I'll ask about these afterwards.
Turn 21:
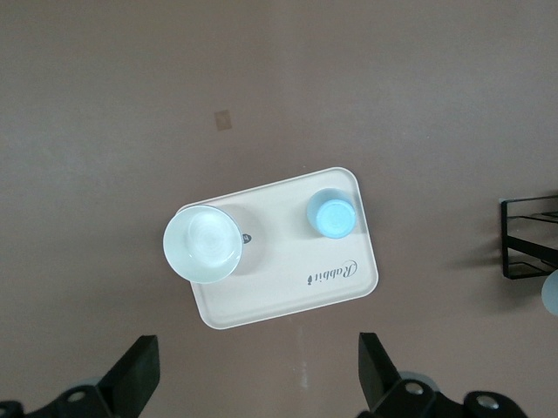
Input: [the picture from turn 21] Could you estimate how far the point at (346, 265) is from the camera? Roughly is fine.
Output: The estimated depth of the point at (346, 265) from the camera is 56cm.
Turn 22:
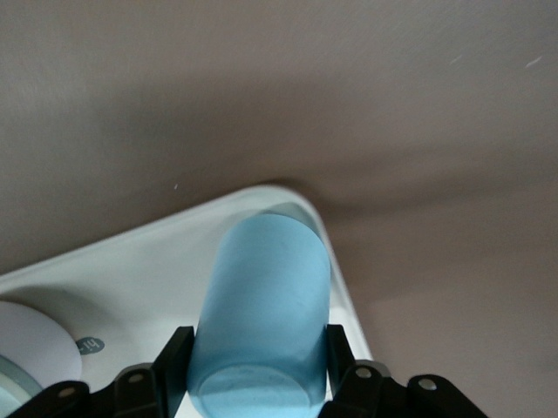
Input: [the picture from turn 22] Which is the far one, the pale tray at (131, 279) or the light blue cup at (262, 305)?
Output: Of the pair the pale tray at (131, 279) and the light blue cup at (262, 305), the one farther out is the pale tray.
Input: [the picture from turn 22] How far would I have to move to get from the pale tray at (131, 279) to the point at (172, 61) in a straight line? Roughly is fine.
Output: Straight-line distance, the pale tray at (131, 279) to the point at (172, 61): 14cm.
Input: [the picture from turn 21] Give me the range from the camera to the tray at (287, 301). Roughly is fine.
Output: The range from the camera to the tray at (287, 301) is 57cm.
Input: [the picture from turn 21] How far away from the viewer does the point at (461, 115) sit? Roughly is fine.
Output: Relative to the camera, the point at (461, 115) sits at a depth of 53cm.
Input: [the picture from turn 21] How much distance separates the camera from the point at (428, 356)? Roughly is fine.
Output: The depth of the point at (428, 356) is 58cm.
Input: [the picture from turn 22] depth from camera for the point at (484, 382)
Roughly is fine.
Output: Seen from the camera, the point at (484, 382) lies at a depth of 26cm.
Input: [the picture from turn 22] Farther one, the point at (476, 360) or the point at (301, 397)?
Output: Looking at the point at (476, 360) and the point at (301, 397), the one further back is the point at (476, 360).
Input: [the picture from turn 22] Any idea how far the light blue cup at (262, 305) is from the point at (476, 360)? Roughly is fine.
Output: The segment joining the light blue cup at (262, 305) and the point at (476, 360) has a length of 20cm.
